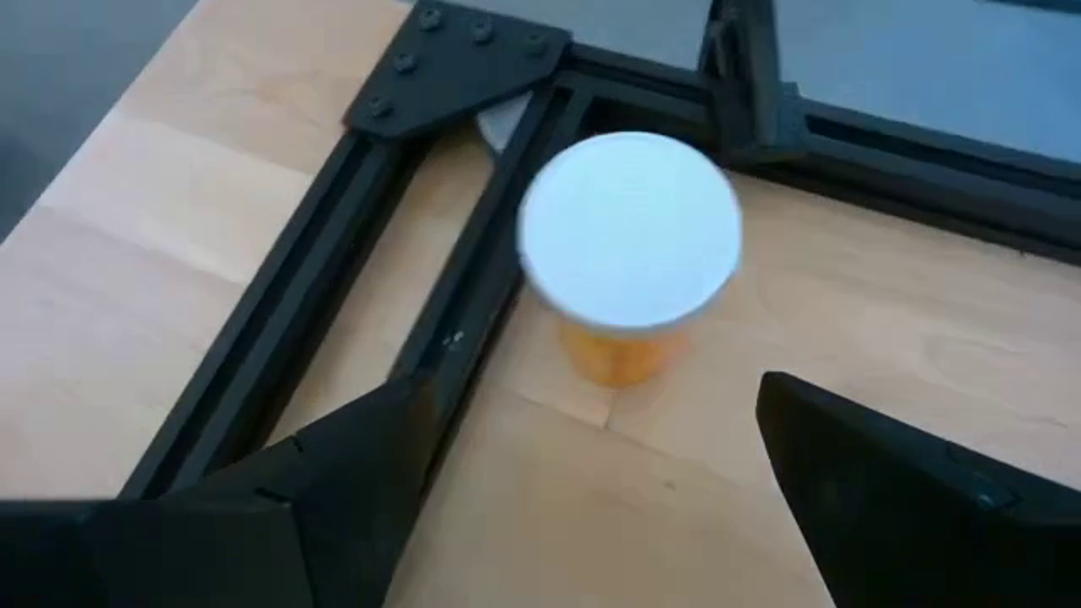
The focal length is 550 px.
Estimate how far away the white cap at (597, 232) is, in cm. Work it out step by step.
Physical span ≈ 4.5 cm
Edges: (519, 232), (740, 232)
Apparent span = 740 - 519 = 221 px
Distance = focal length × physical span / apparent span = 550 × 4.5 / 221 = 11.2 cm
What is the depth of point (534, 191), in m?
0.12
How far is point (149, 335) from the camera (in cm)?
19.1
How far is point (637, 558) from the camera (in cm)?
15.1
